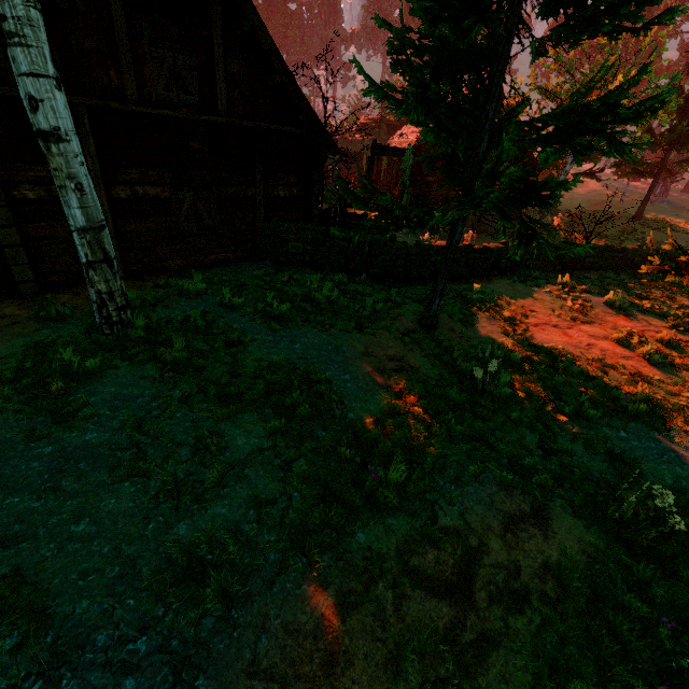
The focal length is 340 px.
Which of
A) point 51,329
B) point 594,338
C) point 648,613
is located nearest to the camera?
point 648,613

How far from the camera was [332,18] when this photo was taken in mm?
65875

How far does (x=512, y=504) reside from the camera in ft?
14.1

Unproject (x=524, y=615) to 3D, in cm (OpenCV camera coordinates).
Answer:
(174, 262, 333)

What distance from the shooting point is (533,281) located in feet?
38.8

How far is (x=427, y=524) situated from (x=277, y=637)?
6.03ft

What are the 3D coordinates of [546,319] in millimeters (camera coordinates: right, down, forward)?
(5502, -690, 9391)

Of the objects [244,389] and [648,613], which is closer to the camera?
[648,613]

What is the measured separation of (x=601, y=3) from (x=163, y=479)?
8063 mm

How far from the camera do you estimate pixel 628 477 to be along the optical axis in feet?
16.1

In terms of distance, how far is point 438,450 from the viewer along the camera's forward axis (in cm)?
474

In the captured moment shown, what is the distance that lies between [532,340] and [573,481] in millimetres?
4155

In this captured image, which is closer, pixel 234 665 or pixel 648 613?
pixel 234 665

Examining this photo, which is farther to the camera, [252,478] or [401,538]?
[252,478]

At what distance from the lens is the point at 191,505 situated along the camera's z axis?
11.9 ft

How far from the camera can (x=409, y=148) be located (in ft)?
56.8

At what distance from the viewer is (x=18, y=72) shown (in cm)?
424

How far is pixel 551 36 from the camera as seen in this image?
15.8 feet

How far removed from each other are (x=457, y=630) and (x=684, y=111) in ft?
112

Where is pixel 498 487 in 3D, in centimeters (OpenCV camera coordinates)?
(201, 186, 449)

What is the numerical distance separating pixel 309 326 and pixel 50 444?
454cm

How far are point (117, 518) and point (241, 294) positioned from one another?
232 inches

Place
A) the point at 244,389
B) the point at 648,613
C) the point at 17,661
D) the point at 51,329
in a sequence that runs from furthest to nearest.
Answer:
the point at 51,329 > the point at 244,389 > the point at 648,613 > the point at 17,661
